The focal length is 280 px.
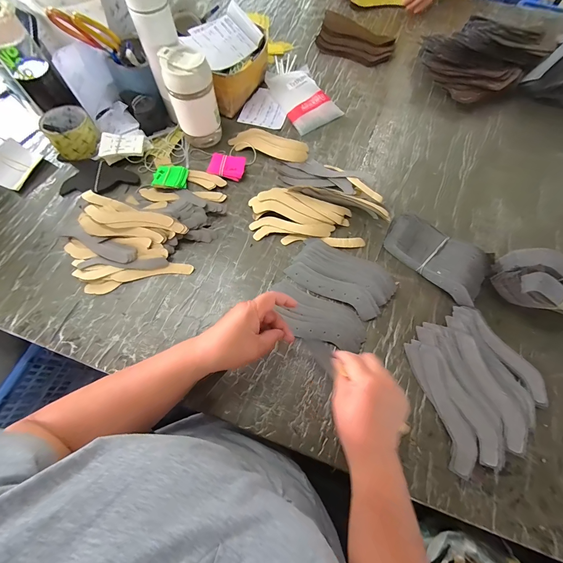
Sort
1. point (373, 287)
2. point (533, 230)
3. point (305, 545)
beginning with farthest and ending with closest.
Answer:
point (533, 230)
point (373, 287)
point (305, 545)

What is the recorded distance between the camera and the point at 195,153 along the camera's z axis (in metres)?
0.590

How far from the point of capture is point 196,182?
1.830 ft

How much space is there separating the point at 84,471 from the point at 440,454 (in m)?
0.407

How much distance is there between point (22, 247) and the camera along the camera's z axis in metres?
0.505

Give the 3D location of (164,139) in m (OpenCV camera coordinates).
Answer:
(-0.244, -0.298, 0.591)

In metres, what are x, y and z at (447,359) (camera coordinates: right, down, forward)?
(0.245, 0.116, 0.417)

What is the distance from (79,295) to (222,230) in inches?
10.26

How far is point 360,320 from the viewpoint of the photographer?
0.454 m

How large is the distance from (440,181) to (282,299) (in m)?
0.437

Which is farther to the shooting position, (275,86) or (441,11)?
(441,11)

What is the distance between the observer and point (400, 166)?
58.1cm

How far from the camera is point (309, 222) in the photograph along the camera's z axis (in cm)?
51.7

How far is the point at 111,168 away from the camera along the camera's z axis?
0.567 m

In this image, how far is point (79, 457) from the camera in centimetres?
23.4

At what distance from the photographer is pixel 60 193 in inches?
21.58

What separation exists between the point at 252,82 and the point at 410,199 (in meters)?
0.424

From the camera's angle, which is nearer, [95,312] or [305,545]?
[305,545]

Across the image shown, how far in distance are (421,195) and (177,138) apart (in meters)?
0.515

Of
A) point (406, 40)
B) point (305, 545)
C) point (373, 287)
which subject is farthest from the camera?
point (406, 40)

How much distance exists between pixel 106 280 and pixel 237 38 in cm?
58.2

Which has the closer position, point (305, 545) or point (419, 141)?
point (305, 545)

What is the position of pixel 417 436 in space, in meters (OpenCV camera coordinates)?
(0.188, 0.214, 0.389)
